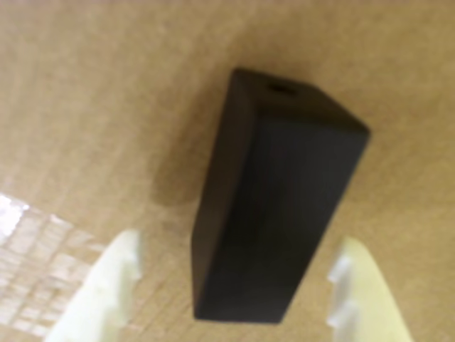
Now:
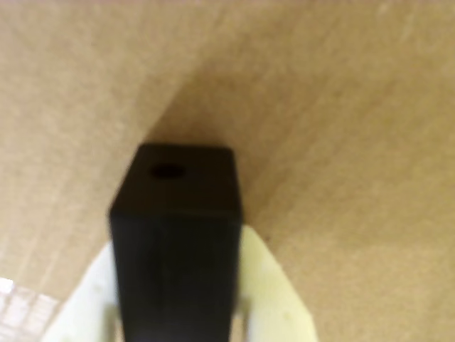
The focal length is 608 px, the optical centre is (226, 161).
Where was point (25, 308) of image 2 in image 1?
[34, 233]
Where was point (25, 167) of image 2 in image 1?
[56, 68]
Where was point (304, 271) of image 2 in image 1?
hidden
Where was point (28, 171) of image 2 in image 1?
[59, 73]
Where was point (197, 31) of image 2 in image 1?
out of view
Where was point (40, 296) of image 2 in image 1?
[52, 219]
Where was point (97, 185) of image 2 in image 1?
[129, 95]
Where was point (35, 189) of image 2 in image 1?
[64, 94]
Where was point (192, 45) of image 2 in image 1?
out of view
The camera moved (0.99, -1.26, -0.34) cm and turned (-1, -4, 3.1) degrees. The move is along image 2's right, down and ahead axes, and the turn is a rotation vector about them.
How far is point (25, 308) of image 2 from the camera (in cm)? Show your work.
Match in image 1: (34, 233)
Lens distortion: small
Corrected for the turn = (34, 233) rotated by (1, 4, -3.1) degrees = (84, 230)
Parallax in y = 230 − 308 = -78 px
Pixels from centre = 230 − 161 = 69 px
Depth = (focal length × move down − pixels from centre × move ahead) / parallax = (608 × (-1.26) − 69 × (-0.34)) / (-78) = (-766.08 − (-23.46)) / (-78) = -742.62 / (-78) = 9.5 cm
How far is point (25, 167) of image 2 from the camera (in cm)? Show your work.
Match in image 1: (56, 68)
Lens distortion: small
Corrected for the turn = (56, 68) rotated by (1, 4, -3.1) degrees = (96, 67)
Parallax in y = 67 − 167 = -100 px
Pixels from centre = 67 − 161 = -94 px
Depth = (focal length × move down − pixels from centre × move ahead) / parallax = (608 × (-1.26) − (-94) × (-0.34)) / (-100) = (-766.08 − 31.96) / (-100) = -798.04 / (-100) = 8.0 cm
